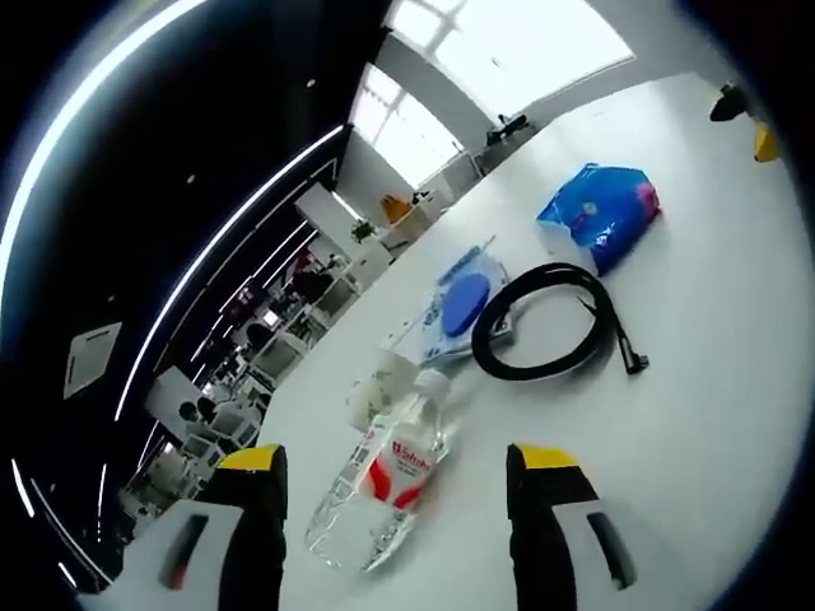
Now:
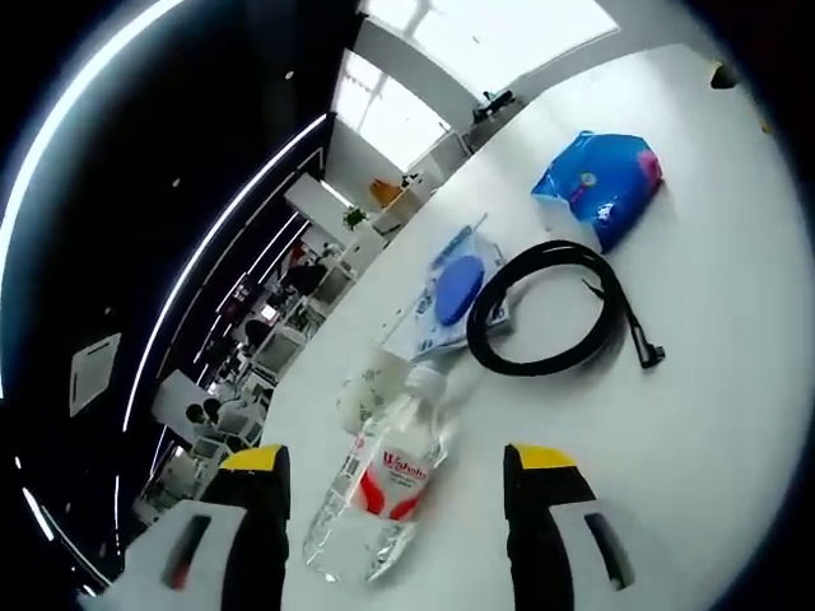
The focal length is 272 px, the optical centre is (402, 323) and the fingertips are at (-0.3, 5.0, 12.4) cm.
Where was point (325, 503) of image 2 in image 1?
[331, 491]
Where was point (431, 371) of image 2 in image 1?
[437, 373]
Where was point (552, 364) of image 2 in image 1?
[548, 369]
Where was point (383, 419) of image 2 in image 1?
[392, 414]
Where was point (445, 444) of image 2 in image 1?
[447, 441]
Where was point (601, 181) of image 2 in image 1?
[601, 210]
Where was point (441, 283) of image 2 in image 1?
[448, 297]
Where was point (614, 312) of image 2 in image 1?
[605, 327]
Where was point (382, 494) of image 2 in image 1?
[389, 481]
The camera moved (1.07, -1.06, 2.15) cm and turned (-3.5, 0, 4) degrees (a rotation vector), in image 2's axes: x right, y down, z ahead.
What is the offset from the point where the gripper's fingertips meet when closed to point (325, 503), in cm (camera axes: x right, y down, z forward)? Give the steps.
Match in image 1: (331, 491)
Lens distortion: too large to triangulate
Depth ~ 15.7 cm
Right of the camera ~ -5.5 cm
Down from the camera ~ 12.9 cm
Offset = (right, down, depth) - fingertips = (-5.5, 12.9, 15.7) - (-0.3, 5.0, 12.4) = (-5.2, 7.9, 3.3) cm
Is that point where the fingertips would close? no
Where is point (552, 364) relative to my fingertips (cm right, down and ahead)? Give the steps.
Match in image 1: (548, 369)
Lens distortion: large, but it mostly cancels out here
Without the rotation = (548, 369) rotated by (3.5, 0, -4) degrees = (549, 342)
Parallax in y = 342 - 364 = -22 px
Pixels from centre = 342 - 323 = 19 px
Depth = (focal length * move down - pixels from centre * move ahead) / parallax = (272 * (-1.06) - 19 * 2.15) / (-22) = (-288.32 - 40.85) / (-22) = -329.17 / (-22) = 15.0 cm
Right of the camera ~ 9.4 cm
Down from the camera ~ 2.6 cm
Offset = (right, down, depth) - fingertips = (9.4, 2.6, 15.0) - (-0.3, 5.0, 12.4) = (9.7, -2.4, 2.6) cm
Is that point where the fingertips would close? no
